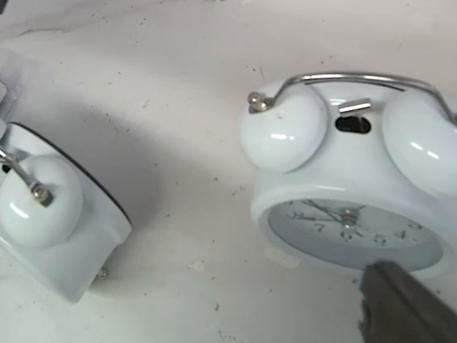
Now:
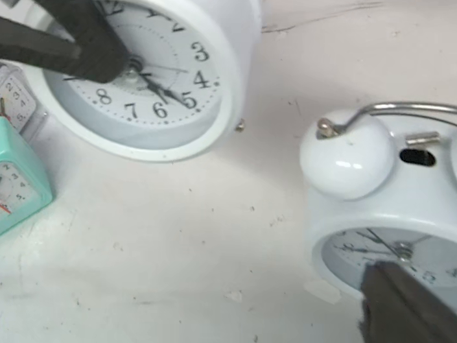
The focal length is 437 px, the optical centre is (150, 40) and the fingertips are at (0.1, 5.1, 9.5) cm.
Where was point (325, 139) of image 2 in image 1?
[257, 113]
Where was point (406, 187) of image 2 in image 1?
[339, 156]
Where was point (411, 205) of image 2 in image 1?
[346, 174]
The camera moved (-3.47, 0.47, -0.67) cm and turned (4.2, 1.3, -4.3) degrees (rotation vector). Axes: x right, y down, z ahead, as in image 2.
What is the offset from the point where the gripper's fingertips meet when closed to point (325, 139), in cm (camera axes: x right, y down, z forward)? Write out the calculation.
In image 1: (257, 113)
Lens distortion: small
With the camera's turn undone = (257, 113) rotated by (-4.2, -1.3, 4.3) degrees = (241, 153)
Parallax in x = 241 - 325 = -84 px
Pixels from centre = 241 - 150 = 91 px
Depth = (focal length × move right - pixels from centre × move ahead) / parallax = (437 × (-3.47) - 91 × (-0.67)) / (-84) = (-1516.39 - (-60.97)) / (-84) = -1455.42 / (-84) = 17.3 cm
Right of the camera ≈ 7.0 cm
Down from the camera ≈ 3.7 cm
Offset = (right, down, depth) - fingertips = (7.0, 3.7, 17.3) - (0.1, 5.1, 9.5) = (6.9, -1.4, 7.8) cm
Between the fingers? no
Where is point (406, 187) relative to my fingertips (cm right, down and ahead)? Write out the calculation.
In image 1: (339, 156)
Lens distortion: small
With the camera's turn undone = (339, 156) rotated by (-4.2, -1.3, 4.3) degrees = (321, 204)
Parallax in x = 321 - 406 = -85 px
Pixels from centre = 321 - 150 = 171 px
Depth = (focal length × move right - pixels from centre × move ahead) / parallax = (437 × (-3.47) - 171 × (-0.67)) / (-85) = (-1516.39 - (-114.57)) / (-85) = -1401.82 / (-85) = 16.5 cm
Right of the camera ≈ 9.7 cm
Down from the camera ≈ 5.2 cm
Offset = (right, down, depth) - fingertips = (9.7, 5.2, 16.5) - (0.1, 5.1, 9.5) = (9.6, 0.1, 7.0) cm
Between the fingers? no
